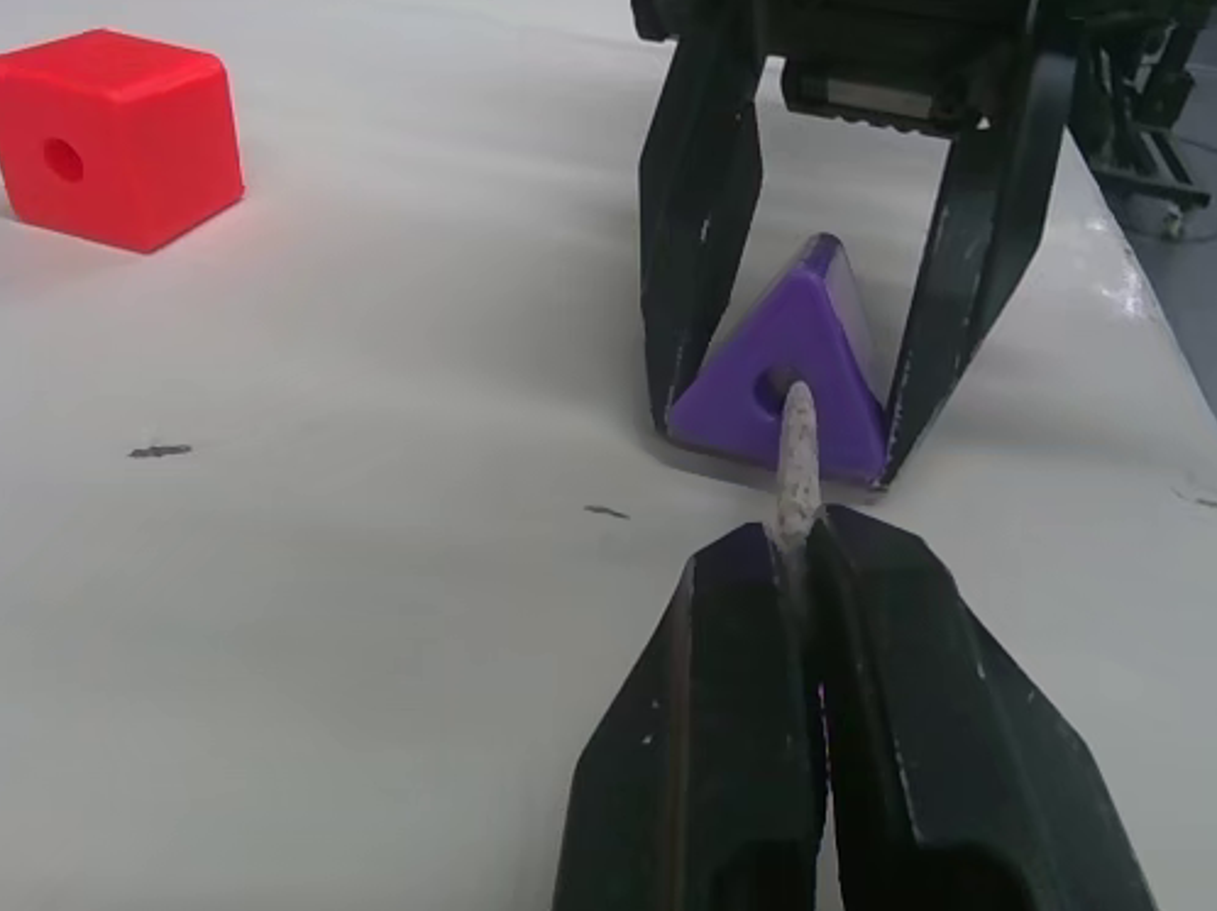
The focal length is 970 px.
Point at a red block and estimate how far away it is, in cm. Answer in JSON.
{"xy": [108, 123], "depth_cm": 15.8}
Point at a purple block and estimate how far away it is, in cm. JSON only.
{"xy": [802, 330], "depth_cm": 13.5}
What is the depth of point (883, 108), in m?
0.172
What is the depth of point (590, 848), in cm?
6.1
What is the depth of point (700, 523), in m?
0.136
